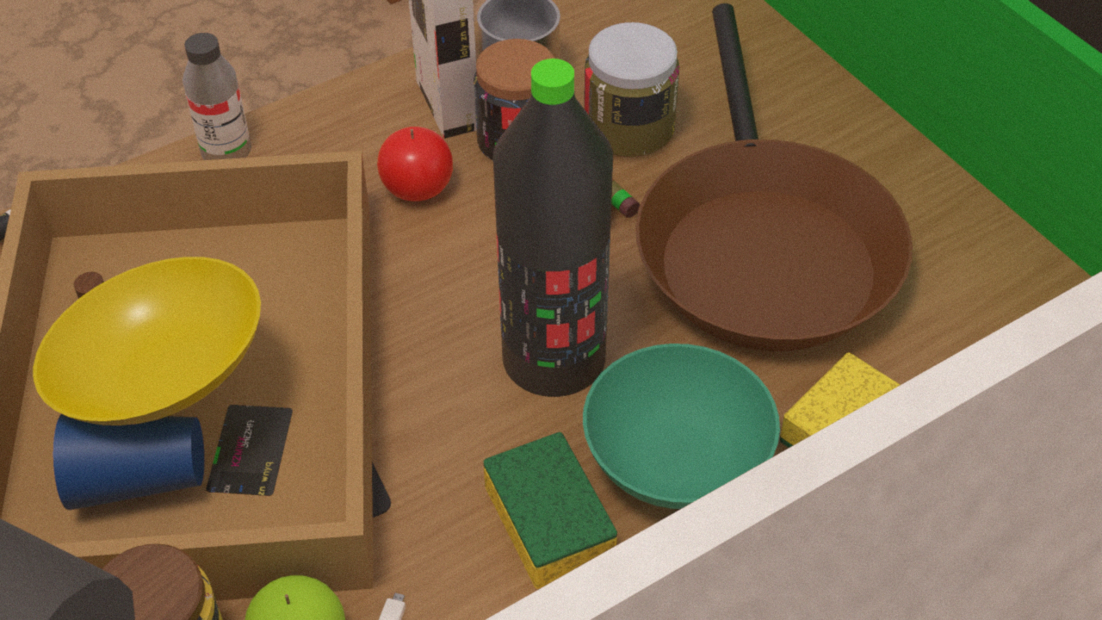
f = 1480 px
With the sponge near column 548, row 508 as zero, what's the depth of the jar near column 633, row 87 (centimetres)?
23.5 centimetres
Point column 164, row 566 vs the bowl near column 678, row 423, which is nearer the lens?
Point column 164, row 566
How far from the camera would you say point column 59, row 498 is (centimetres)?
110.9 centimetres
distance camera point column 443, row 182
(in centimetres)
135.0 centimetres
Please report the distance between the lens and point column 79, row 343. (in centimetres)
118.3 centimetres
